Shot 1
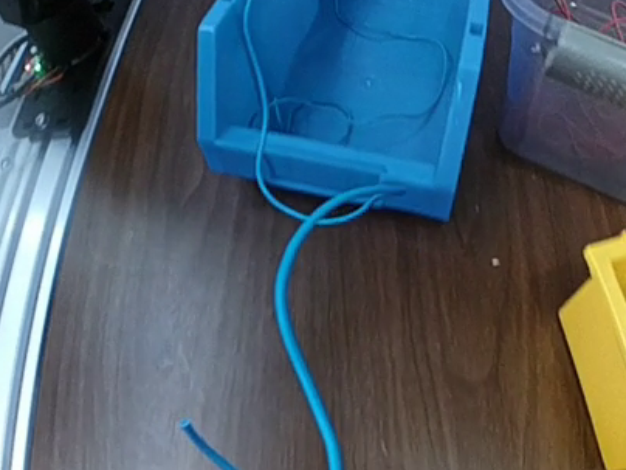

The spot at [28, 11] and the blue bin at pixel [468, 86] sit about 33 centimeters from each other.
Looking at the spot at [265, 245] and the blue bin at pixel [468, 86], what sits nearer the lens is the blue bin at pixel [468, 86].
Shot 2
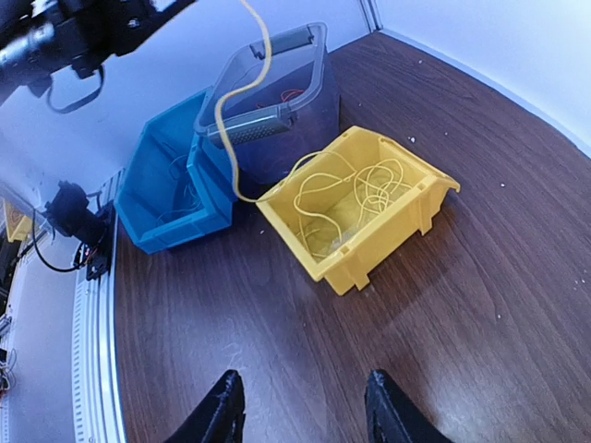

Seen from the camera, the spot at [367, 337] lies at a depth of 28 centimeters.
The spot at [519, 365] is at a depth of 21 centimeters.
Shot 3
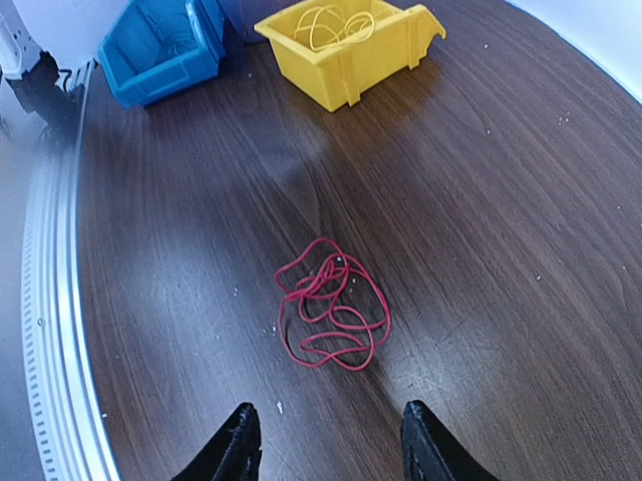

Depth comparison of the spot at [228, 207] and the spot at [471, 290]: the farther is the spot at [228, 207].
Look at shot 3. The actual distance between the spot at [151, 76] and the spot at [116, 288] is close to 27 centimeters.
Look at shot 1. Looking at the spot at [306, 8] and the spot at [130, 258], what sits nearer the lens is the spot at [130, 258].
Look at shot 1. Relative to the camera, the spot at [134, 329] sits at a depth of 31 centimeters.
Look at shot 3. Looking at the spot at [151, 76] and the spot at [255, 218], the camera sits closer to the spot at [255, 218].
